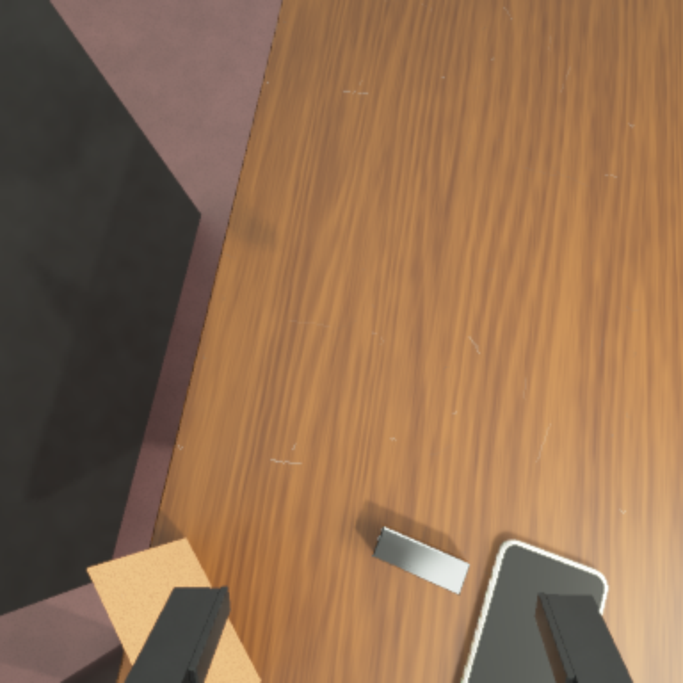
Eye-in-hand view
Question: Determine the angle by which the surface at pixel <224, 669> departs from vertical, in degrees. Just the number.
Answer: 0

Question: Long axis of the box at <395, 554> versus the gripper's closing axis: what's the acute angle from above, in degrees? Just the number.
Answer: 21

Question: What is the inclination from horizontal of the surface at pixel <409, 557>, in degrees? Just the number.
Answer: 0

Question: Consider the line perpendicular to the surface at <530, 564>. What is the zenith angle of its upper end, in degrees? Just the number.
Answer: 0

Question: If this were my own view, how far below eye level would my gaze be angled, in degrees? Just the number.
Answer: 74

